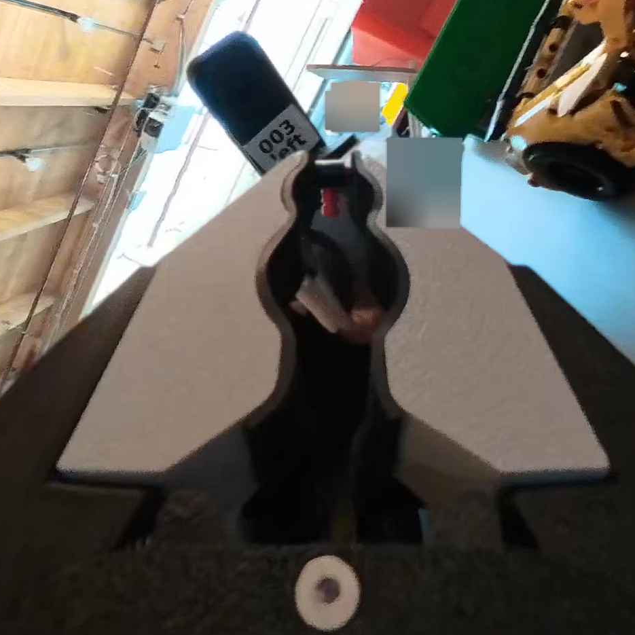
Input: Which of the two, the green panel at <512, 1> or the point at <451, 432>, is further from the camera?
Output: That would be the green panel at <512, 1>.
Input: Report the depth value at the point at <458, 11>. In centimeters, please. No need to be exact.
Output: Its depth is about 51 cm.
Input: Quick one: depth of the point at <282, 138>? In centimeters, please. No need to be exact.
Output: 31 cm.
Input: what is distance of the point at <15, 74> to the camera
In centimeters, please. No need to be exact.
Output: Its depth is about 390 cm.
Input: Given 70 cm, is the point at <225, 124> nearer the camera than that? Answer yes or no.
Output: yes
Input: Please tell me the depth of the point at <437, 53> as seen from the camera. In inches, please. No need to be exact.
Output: I'd say 21 in.
